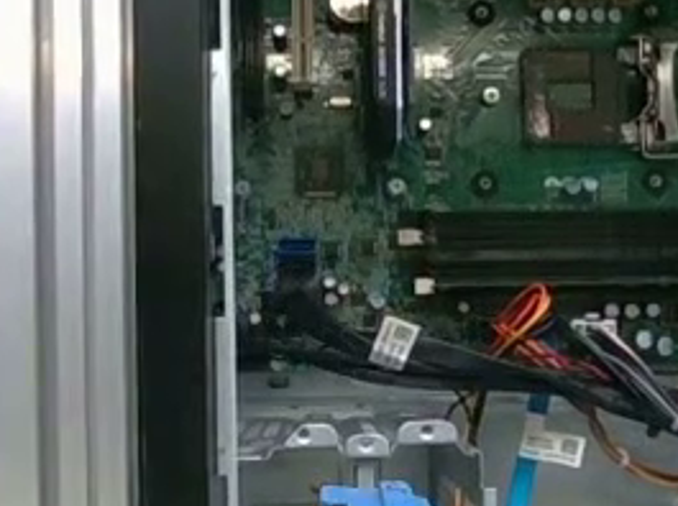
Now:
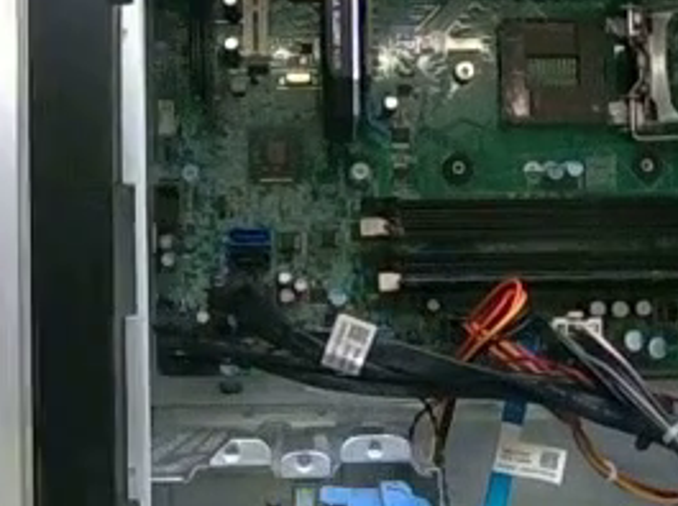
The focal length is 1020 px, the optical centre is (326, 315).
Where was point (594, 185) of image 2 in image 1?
[608, 198]
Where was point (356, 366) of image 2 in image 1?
[400, 362]
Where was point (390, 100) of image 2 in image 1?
[424, 122]
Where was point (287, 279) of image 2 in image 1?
[331, 284]
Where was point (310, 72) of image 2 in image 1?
[351, 96]
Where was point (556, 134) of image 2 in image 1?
[574, 152]
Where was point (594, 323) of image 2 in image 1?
[609, 323]
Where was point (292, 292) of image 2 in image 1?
[336, 296]
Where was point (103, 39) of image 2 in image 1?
[197, 81]
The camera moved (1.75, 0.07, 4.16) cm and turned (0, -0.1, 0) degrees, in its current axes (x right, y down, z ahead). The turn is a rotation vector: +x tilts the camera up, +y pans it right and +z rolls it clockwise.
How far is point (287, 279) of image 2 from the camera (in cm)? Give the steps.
In image 1: (331, 284)
Lens distortion: small
With the camera's turn undone = (331, 284) rotated by (0, 0.1, 0) degrees = (333, 284)
Parallax in x = 333 − 287 = 46 px
Pixels from centre = 333 − 326 = 7 px
Depth = (focal length × move right − pixels from centre × move ahead) / parallax = (1020 × 1.75 − 7 × 4.16) / 46 = (1785 − 29.12) / 46 = 1755.88 / 46 = 38.2 cm
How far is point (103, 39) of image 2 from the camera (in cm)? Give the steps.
In image 1: (197, 81)
Lens distortion: small
With the camera's turn undone = (197, 81) rotated by (0, 0.1, 0) degrees = (199, 81)
Parallax in x = 199 − 103 = 96 px
Pixels from centre = 199 − 326 = -127 px
Depth = (focal length × move right − pixels from centre × move ahead) / parallax = (1020 × 1.75 − (-127) × 4.16) / 96 = (1785 − (-528.32)) / 96 = 2313.32 / 96 = 24.1 cm
